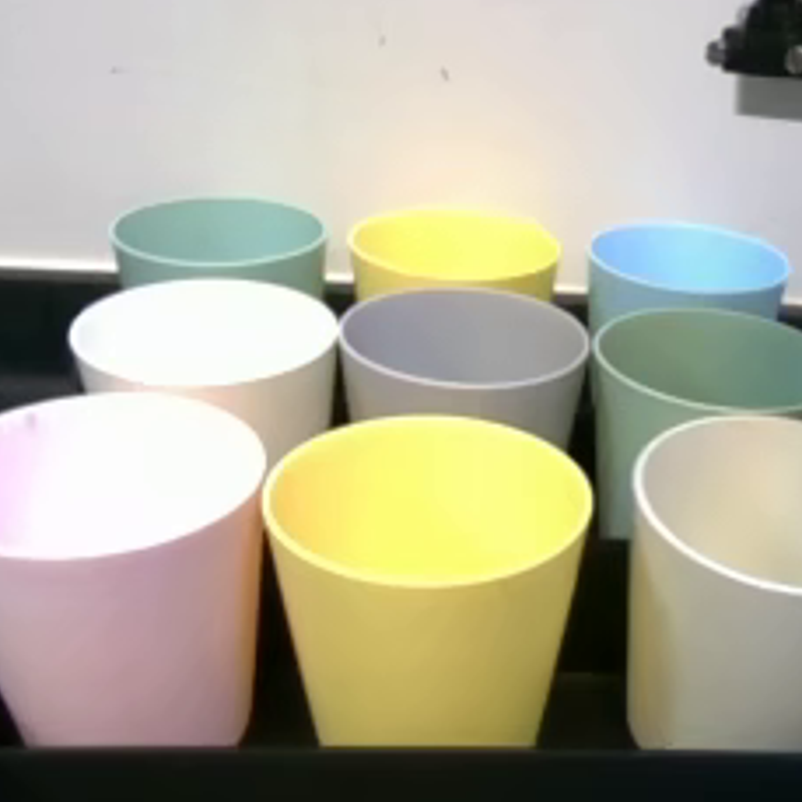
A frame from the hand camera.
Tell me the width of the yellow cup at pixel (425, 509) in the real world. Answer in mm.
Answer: 63 mm
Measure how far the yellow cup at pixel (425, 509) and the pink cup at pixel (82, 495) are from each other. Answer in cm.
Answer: 8.6 cm
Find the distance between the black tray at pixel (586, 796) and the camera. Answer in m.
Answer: 0.269 m
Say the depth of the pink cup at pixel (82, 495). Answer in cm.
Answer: 28.5 cm
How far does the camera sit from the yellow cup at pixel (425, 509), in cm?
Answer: 29.5 cm
